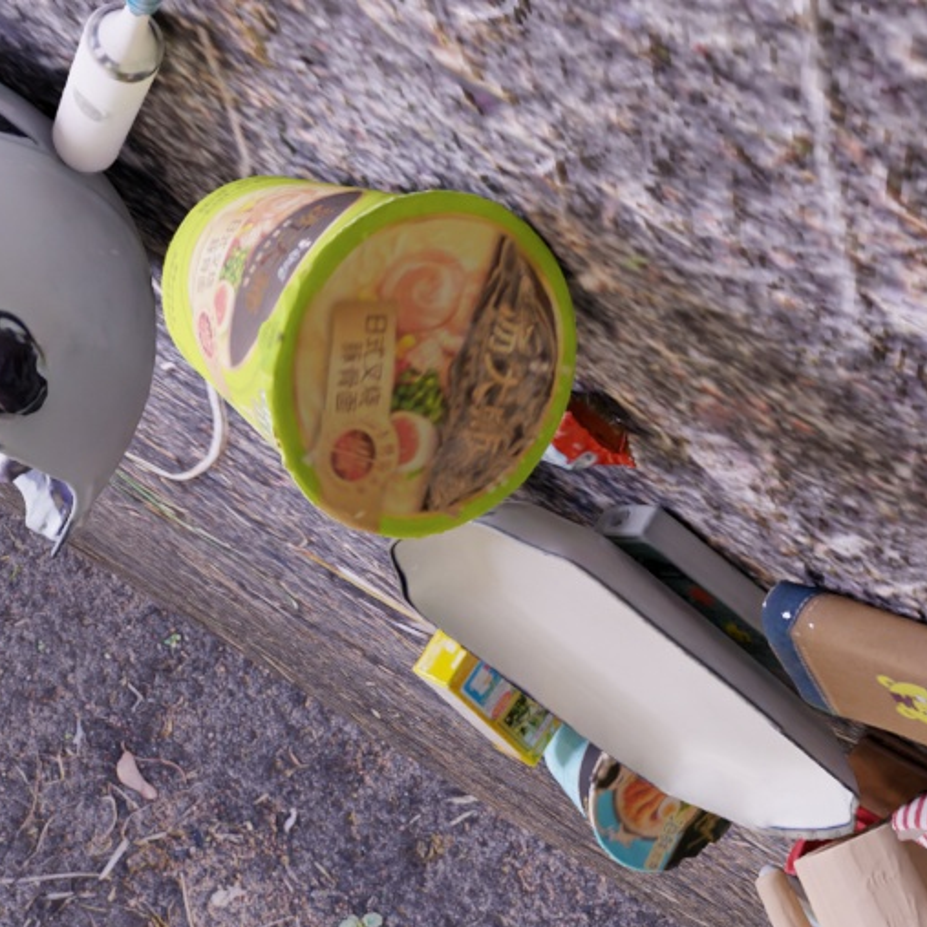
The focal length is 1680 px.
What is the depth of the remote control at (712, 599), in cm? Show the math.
Edge pixels: (596, 520), (792, 681)
Actual span parallel to the image plane ~ 11.6 cm
Apparent span = sqrt((792 - 596)**2 + (681 - 520)**2) = 254 px
Depth = focal length * actual span / apparent span = 1680 * 11.6 / 254 = 76.7 cm
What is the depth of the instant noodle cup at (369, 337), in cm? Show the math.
Edge pixels: (165, 326), (575, 326)
Actual span parallel to the image plane ~ 13.9 cm
Apparent span = 575 - 165 = 410 px
Depth = focal length * actual span / apparent span = 1680 * 13.9 / 410 = 57.0 cm
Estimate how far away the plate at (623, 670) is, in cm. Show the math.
Edge pixels: (447, 530), (849, 831)
Actual span parallel to the image plane ~ 24.0 cm
Apparent span = sqrt((849 - 447)**2 + (831 - 530)**2) = 502 px
Depth = focal length * actual span / apparent span = 1680 * 24.0 / 502 = 80.3 cm
